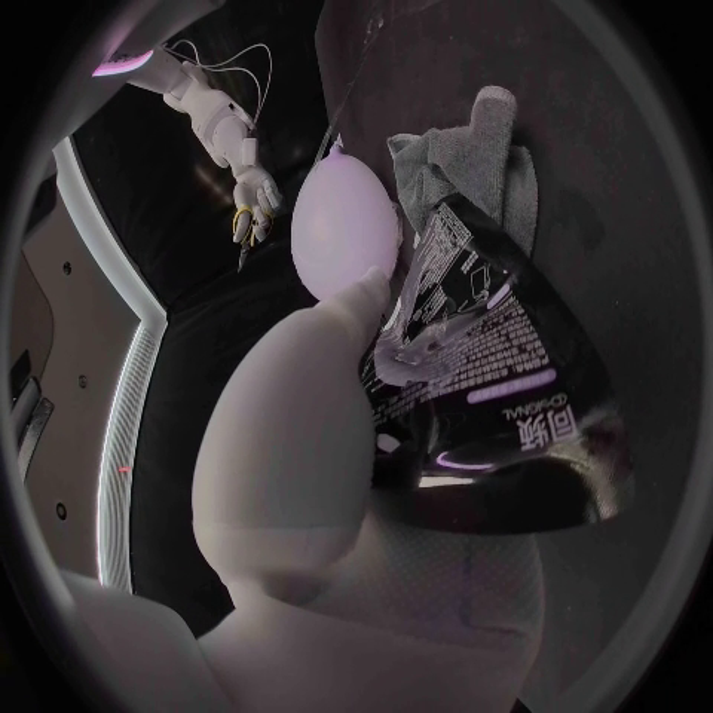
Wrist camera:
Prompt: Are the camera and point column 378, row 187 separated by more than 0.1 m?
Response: yes

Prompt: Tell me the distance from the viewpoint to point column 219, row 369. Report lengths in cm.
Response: approximately 91.6 cm

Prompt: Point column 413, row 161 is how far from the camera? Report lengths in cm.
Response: approximately 14.0 cm

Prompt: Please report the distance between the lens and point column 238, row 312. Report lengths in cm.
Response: approximately 107.0 cm

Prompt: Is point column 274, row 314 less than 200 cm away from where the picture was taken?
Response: yes

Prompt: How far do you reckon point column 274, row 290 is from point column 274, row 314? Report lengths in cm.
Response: approximately 15.7 cm

